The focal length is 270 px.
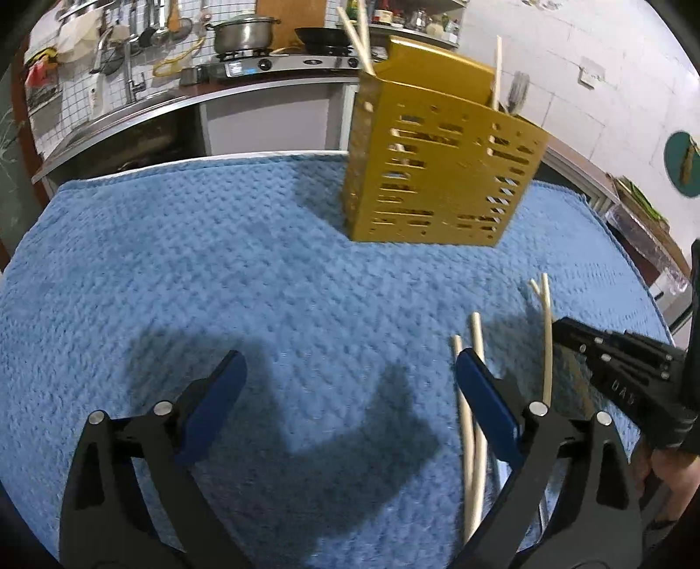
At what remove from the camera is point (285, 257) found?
0.650 ft

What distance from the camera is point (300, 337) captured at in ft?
0.520

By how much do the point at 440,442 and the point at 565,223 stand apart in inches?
15.76

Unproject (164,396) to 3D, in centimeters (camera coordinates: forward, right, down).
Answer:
(11.8, -10.6, 6.7)

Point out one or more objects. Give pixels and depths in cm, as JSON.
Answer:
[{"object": "yellow slotted utensil holder", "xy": [437, 174], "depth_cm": 17.9}, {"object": "blue towel", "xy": [218, 272], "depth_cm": 18.2}]

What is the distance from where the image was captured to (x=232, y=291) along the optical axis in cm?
17.3

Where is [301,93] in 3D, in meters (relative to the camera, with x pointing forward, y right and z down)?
(0.878, -0.190, -0.735)

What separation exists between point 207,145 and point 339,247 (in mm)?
834

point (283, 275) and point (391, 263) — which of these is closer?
point (283, 275)

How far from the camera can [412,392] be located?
14.4 centimetres

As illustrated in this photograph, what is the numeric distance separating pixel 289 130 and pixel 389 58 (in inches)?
37.64

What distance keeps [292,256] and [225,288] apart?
55 millimetres

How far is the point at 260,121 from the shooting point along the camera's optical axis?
2.798 ft

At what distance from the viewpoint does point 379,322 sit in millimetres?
173

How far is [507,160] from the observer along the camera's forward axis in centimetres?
17.1

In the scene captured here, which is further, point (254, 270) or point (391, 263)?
point (391, 263)

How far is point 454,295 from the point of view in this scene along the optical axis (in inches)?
7.70

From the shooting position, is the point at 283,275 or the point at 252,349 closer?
the point at 252,349
